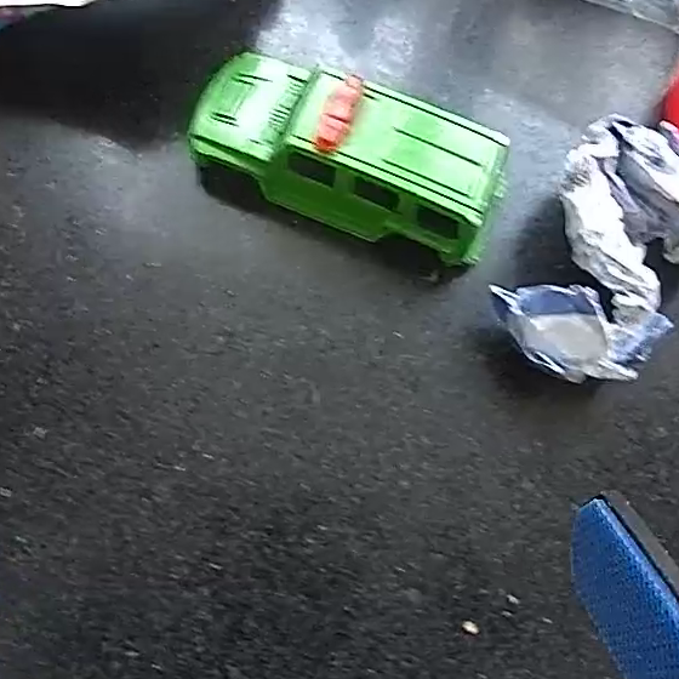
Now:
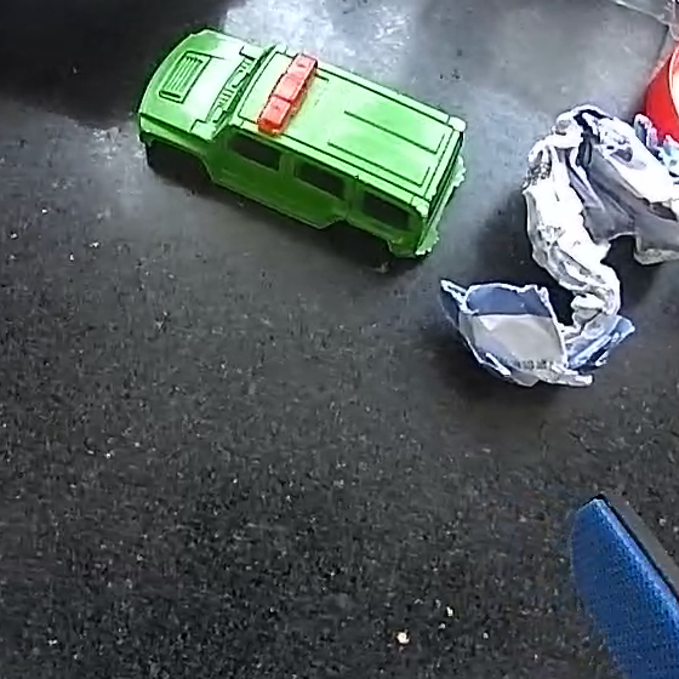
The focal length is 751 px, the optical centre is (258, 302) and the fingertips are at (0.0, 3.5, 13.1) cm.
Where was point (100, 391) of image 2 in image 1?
[167, 406]
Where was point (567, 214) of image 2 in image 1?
[607, 219]
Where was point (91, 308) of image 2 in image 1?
[153, 326]
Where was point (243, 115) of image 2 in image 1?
[297, 135]
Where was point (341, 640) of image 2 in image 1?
[413, 633]
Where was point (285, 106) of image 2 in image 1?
[339, 124]
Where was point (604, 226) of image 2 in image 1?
[638, 228]
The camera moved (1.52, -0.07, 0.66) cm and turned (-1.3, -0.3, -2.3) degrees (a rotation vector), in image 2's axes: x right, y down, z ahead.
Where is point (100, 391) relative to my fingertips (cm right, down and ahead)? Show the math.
Same point in image 1: (167, 406)
Lens distortion: small
Corrected for the turn = (167, 406) rotated by (1.3, 0.3, 2.3) degrees = (167, 385)
Shift in x = 167 - 100 = 67 px
Pixels from centre = 167 - 258 = -91 px
Depth = (focal length × move right - pixels from centre × move ahead) / shift = (751 × 1.52 - (-91) × 0.66) / 67 = (1141.52 - (-60.06)) / 67 = 1201.58 / 67 = 17.9 cm
Right of the camera ≈ -3.9 cm
Down from the camera ≈ 2.2 cm
From the fingertips = (right, down, depth) - fingertips = (-3.9, 2.2, 17.9) - (0.0, 3.5, 13.1) = (-3.9, -1.3, 4.8) cm
Would the fingertips close on that exact spot? no
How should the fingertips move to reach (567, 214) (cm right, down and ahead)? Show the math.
Same point in image 1: (607, 219)
Lens distortion: too large to triangulate
Depth by eye ≈ 15.0 cm
Right of the camera ≈ 6.6 cm
Down from the camera ≈ -1.9 cm
From the fingertips = (right, down, depth) - fingertips = (6.6, -1.9, 15.0) - (0.0, 3.5, 13.1) = (6.6, -5.4, 1.9) cm
Would the fingertips close on that exact spot? no
